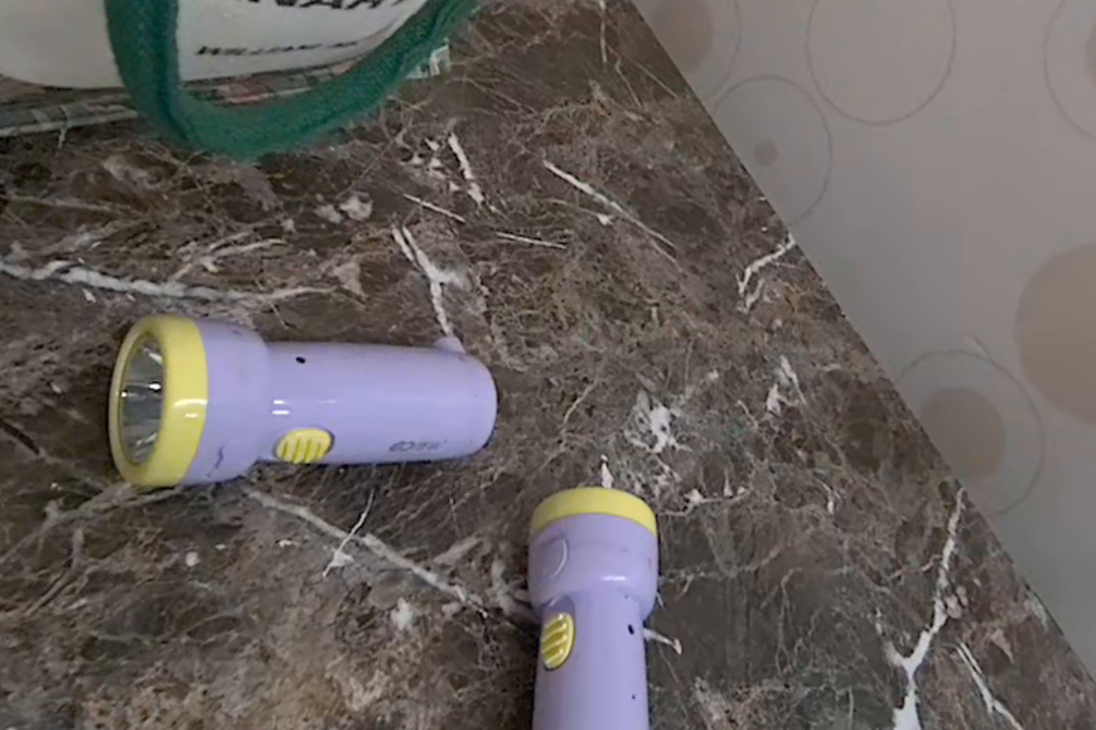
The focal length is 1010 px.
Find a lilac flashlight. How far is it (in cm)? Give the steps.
Pixel: (593, 531)
Edge pixels: (535, 715), (647, 715)
Apparent size = 647 - 535 = 112 px
Physical size: about 3.4 cm
Depth = focal length * physical size / apparent size = 1010 * 3.4 / 112 = 30.7 cm
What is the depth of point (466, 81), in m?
0.52
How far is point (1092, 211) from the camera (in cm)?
59.9
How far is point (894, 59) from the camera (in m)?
0.66
